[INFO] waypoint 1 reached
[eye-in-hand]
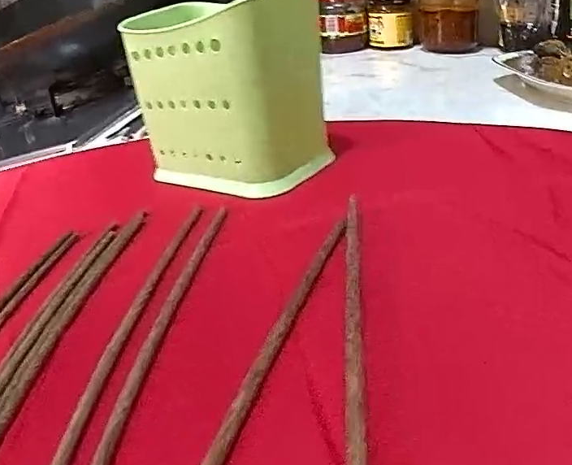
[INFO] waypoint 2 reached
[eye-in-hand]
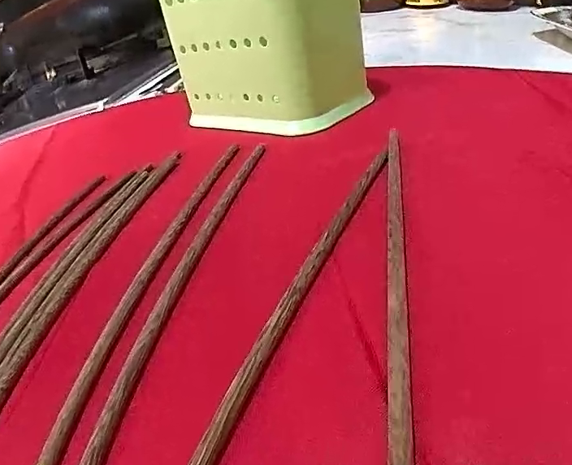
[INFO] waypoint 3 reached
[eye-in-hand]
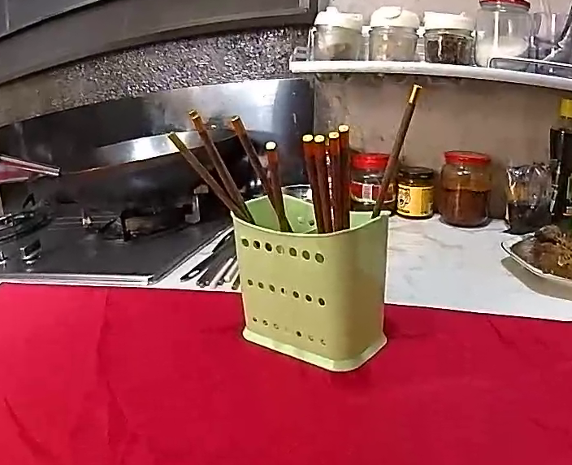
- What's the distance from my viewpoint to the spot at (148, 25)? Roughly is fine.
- 99 cm
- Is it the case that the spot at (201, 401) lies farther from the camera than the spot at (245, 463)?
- Yes
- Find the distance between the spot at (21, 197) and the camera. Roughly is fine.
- 129 cm
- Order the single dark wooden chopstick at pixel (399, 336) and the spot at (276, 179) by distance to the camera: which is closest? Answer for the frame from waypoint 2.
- The single dark wooden chopstick at pixel (399, 336)
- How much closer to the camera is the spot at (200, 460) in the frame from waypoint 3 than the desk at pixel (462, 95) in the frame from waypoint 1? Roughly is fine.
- 17 cm
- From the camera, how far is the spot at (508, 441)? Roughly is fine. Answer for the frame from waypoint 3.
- 33 cm
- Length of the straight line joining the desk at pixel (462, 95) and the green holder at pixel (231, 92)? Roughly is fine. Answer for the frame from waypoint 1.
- 30 cm
